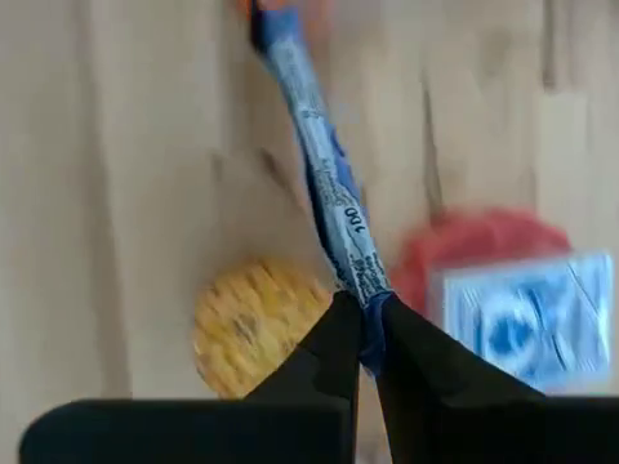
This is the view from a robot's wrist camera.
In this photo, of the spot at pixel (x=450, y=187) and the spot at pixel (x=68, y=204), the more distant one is the spot at pixel (x=450, y=187).
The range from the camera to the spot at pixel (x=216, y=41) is 186 mm.
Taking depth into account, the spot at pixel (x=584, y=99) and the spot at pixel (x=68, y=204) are 273 mm apart.
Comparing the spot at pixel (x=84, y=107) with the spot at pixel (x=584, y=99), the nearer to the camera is the spot at pixel (x=84, y=107).
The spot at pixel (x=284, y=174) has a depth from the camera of 200 mm.
